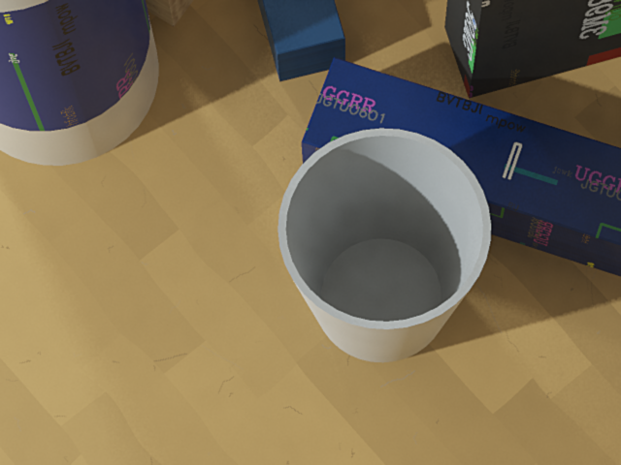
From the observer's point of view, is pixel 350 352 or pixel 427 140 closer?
pixel 427 140

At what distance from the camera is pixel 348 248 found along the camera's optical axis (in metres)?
0.839

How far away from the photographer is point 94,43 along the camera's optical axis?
764 mm

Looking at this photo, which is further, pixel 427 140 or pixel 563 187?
pixel 563 187

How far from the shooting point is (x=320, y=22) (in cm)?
84.4

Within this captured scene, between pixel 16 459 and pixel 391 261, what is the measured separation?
0.177 meters

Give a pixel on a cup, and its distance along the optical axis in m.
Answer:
[383,239], 0.839 m

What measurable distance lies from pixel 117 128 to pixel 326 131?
0.305ft

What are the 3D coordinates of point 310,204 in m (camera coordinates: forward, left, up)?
(0.779, 0.000, 0.011)

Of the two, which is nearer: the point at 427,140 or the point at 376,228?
the point at 427,140

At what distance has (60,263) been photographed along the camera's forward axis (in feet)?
2.767

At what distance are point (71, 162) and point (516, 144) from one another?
19.3cm

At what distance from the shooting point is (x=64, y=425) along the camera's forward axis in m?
0.820

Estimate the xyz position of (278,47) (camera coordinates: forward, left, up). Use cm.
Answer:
(84.1, 1.3, 7.9)

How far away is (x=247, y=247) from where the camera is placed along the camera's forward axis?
0.844 m

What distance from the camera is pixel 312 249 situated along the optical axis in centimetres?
80.4

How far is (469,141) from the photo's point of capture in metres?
0.817

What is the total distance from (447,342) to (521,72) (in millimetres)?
123
